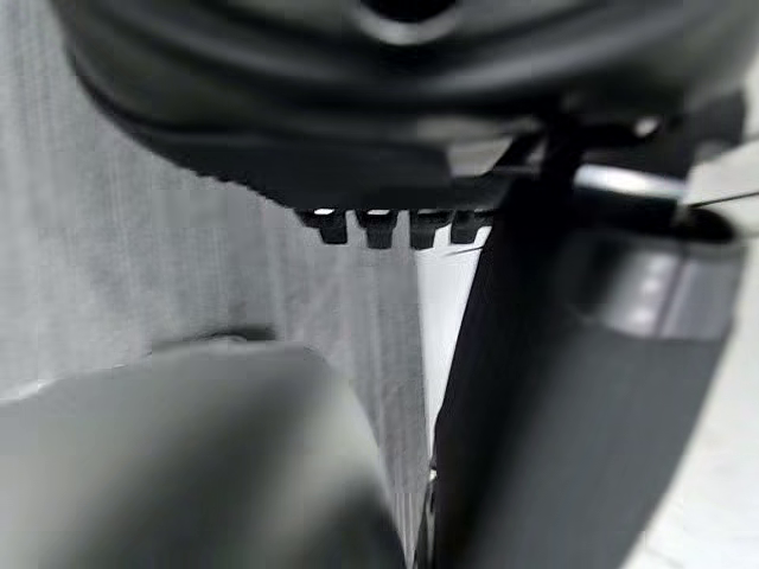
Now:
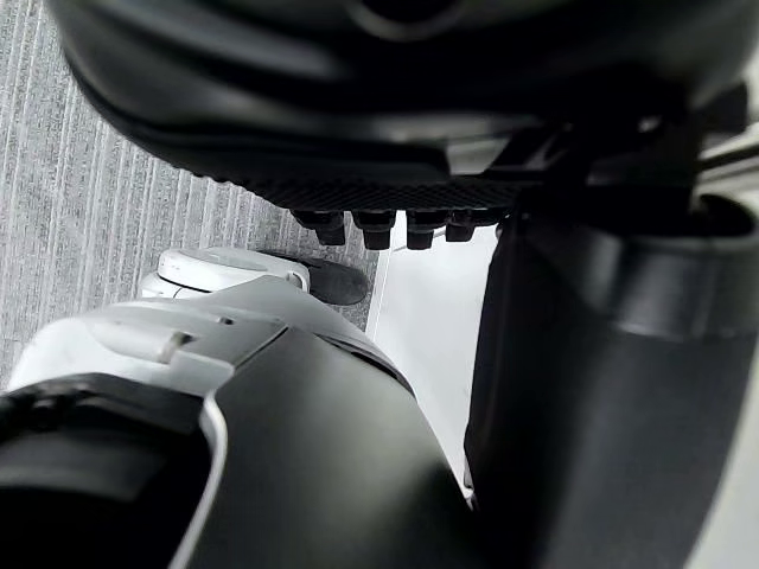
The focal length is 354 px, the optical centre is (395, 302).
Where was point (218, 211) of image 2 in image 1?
[279, 247]
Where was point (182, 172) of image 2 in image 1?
[239, 218]
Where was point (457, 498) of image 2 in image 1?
on the gripper
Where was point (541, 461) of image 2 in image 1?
on the gripper
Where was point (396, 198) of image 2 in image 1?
on the gripper
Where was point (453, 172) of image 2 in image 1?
on the gripper
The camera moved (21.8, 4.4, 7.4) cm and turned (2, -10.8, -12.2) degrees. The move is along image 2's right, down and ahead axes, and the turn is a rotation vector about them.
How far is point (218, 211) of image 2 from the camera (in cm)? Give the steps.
Same point in image 1: (279, 247)
Lens distortion: small
Corrected for the turn = (279, 247) rotated by (-2, 10.8, 12.2) degrees = (361, 246)
Shift in x = 361 - 218 = 143 px
Pixels from centre = 361 - 395 = -34 px
Depth = (focal length * move right - pixels from centre * move ahead) / shift = (354 * 21.8 - (-34) * 7.4) / 143 = (7717.2 - (-251.6)) / 143 = 7968.8 / 143 = 55.7 cm
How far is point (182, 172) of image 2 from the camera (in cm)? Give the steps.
Same point in image 1: (239, 218)
Lens distortion: small
Corrected for the turn = (239, 218) rotated by (-2, 10.8, 12.2) degrees = (332, 213)
Shift in x = 332 - 182 = 150 px
Pixels from centre = 332 - 395 = -63 px
Depth = (focal length * move right - pixels from centre * move ahead) / shift = (354 * 21.8 - (-63) * 7.4) / 150 = (7717.2 - (-466.2)) / 150 = 8183.4 / 150 = 54.6 cm
